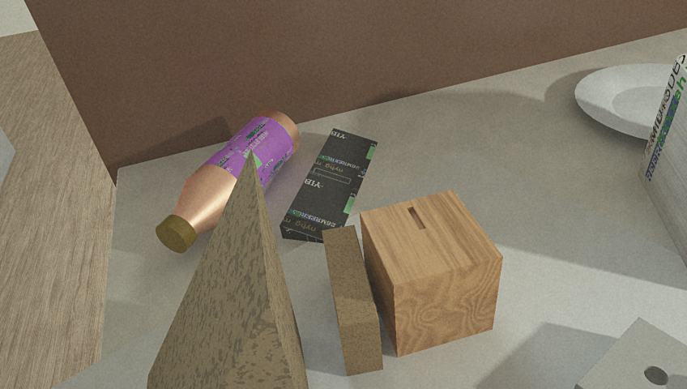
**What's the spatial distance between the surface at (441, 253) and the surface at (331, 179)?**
193 mm.

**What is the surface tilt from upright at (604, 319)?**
90°.

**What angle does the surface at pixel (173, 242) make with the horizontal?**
90°.

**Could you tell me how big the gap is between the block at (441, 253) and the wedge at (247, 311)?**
57 mm.

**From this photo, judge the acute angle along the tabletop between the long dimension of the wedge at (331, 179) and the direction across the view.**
74°.

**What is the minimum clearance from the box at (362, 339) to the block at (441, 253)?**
3 mm.

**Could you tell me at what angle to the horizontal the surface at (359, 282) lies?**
0°.

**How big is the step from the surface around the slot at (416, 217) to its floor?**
3 mm.

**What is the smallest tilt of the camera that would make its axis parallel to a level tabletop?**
38°.

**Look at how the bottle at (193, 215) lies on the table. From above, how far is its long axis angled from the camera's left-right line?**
66°.

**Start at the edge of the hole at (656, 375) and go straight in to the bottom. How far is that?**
7 mm.

